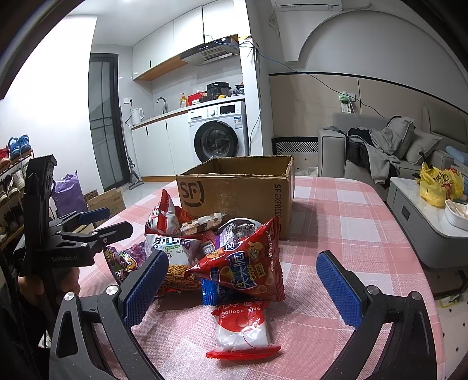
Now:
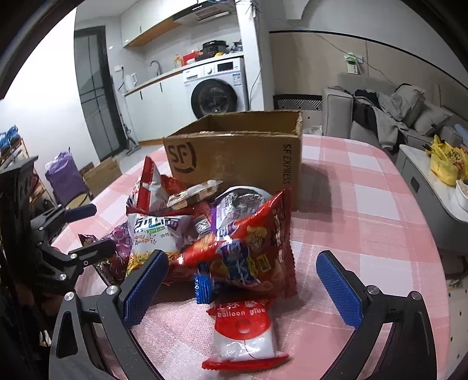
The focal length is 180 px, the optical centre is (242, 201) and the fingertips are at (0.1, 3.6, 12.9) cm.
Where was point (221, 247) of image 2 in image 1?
[229, 256]
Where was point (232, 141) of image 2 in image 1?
[234, 182]
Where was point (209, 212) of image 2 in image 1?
[214, 239]
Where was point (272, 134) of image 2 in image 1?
[266, 176]
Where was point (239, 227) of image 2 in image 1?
[243, 242]
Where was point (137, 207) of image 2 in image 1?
[157, 228]
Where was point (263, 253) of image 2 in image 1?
[259, 262]
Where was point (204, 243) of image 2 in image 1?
[215, 254]
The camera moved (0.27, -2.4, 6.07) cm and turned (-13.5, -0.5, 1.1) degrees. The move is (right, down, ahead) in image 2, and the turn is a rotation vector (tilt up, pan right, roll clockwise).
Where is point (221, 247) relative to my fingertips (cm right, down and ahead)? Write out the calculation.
Match in image 1: (229, 256)
Lens distortion: small
Corrected for the turn = (229, 256) rotated by (13.5, 0.5, -1.1) degrees = (232, 212)
Parallax in y = 212 − 247 = -35 px
Pixels from centre = 212 − 201 = 11 px
Depth = (focal length × move down − pixels from centre × move ahead) / parallax = (180 × (-2.4) − 11 × 6.07) / (-35) = (-432 − 66.77) / (-35) = -498.77 / (-35) = 14.3 cm
Right of the camera = (x − centre x) × depth / focal length = (221 − 242) × 14.3 / 180 = -1.7 cm
Down from the camera = (y − centre y) × depth / focal length = (247 − 201) × 14.3 / 180 = 3.7 cm
Offset = (right, down, depth) − fingertips = (-1.7, 3.7, 14.3) − (0.1, 3.6, 12.9) = (-1.8, 0.1, 1.4) cm
If I closed now, would that point be between the fingertips? maybe
